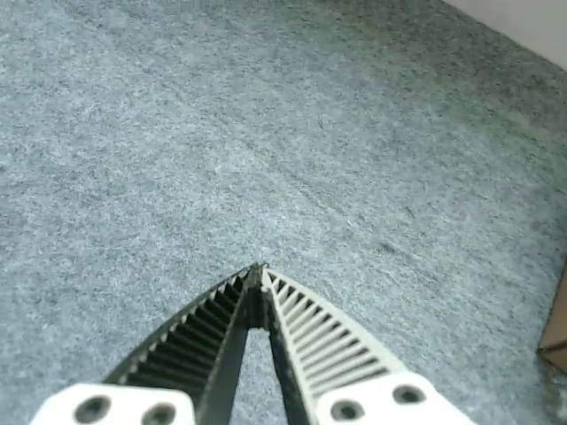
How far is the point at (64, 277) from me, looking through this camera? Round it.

I'd say 19 cm.

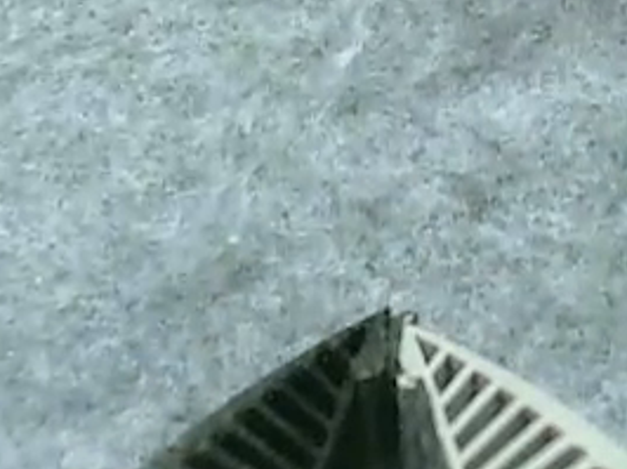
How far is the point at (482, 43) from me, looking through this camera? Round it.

I'd say 16 cm.

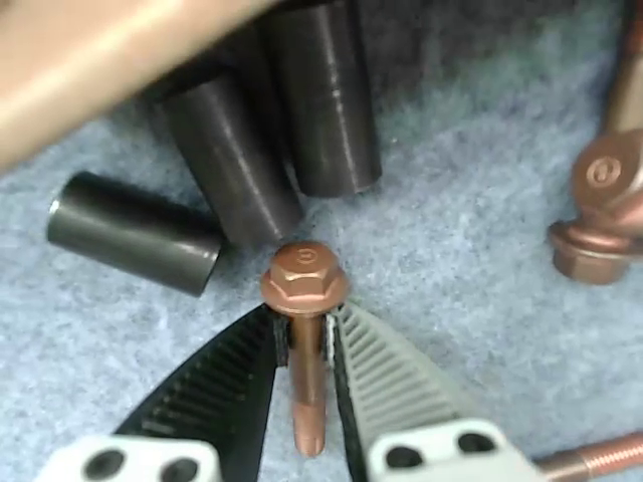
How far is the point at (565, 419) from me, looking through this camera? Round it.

I'd say 14 cm.

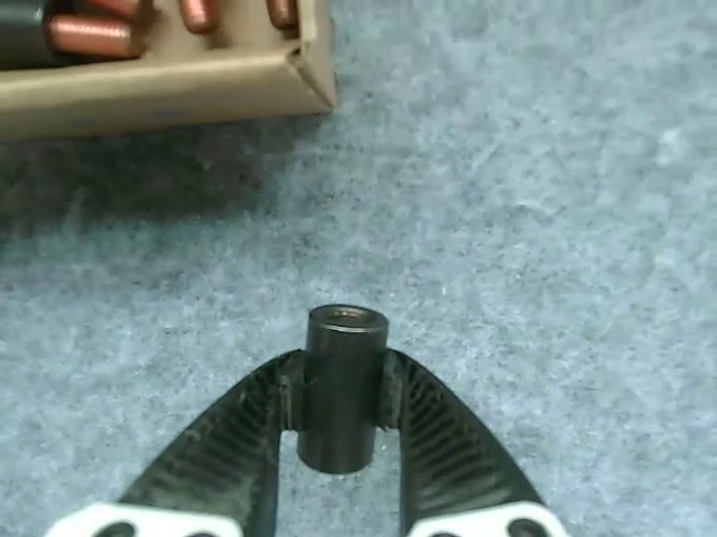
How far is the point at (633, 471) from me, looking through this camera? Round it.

I'd say 16 cm.

